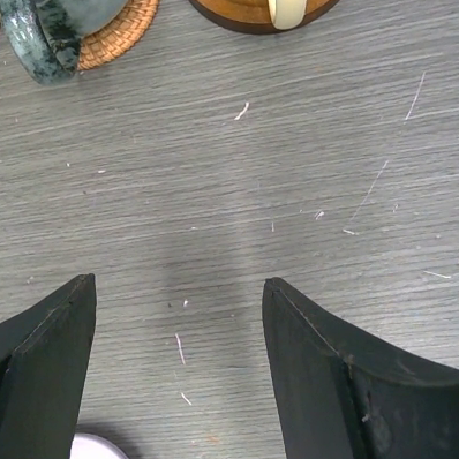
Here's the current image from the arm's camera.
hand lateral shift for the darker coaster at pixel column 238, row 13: right by 3.2 cm
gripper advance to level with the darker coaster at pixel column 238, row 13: 17.4 cm
